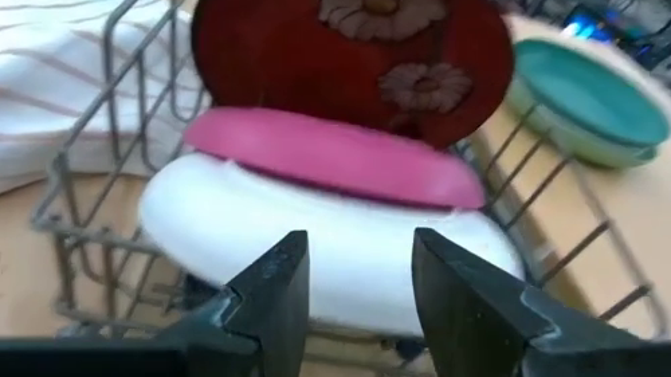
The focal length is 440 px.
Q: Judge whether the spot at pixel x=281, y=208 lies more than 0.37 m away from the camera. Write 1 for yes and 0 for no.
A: 0
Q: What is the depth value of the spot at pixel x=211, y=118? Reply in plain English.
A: The depth of the spot at pixel x=211, y=118 is 0.227 m.
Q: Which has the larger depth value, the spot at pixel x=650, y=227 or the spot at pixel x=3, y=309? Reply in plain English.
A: Comparing the spot at pixel x=650, y=227 with the spot at pixel x=3, y=309, the object at greater depth is the spot at pixel x=650, y=227.
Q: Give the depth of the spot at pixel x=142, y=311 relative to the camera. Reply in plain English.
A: The camera sees the spot at pixel x=142, y=311 at a depth of 0.266 m.
